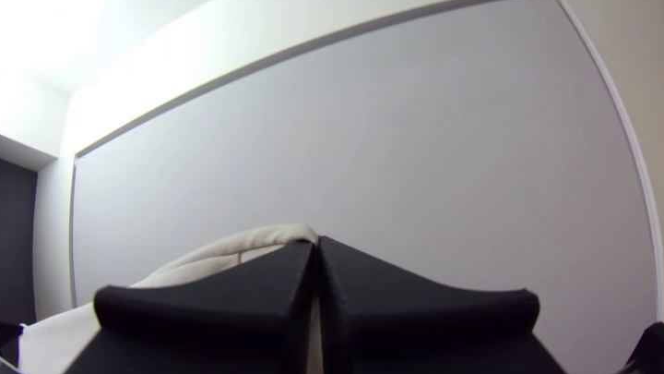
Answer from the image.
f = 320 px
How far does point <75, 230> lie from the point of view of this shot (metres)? 0.981 metres
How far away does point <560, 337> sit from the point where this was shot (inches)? 19.1 inches
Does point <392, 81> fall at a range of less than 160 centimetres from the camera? yes
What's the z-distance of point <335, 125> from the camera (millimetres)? 721 millimetres
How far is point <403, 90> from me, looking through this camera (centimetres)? 68.8 centimetres
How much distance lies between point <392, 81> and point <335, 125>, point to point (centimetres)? 16.9 centimetres
